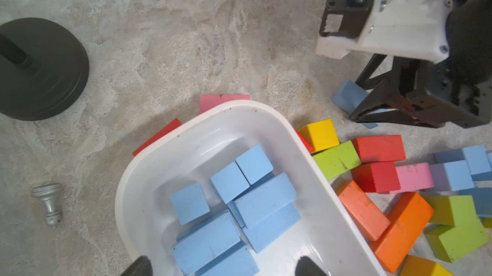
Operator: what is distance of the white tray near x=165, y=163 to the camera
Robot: 188 mm
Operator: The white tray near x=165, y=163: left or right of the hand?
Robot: Left
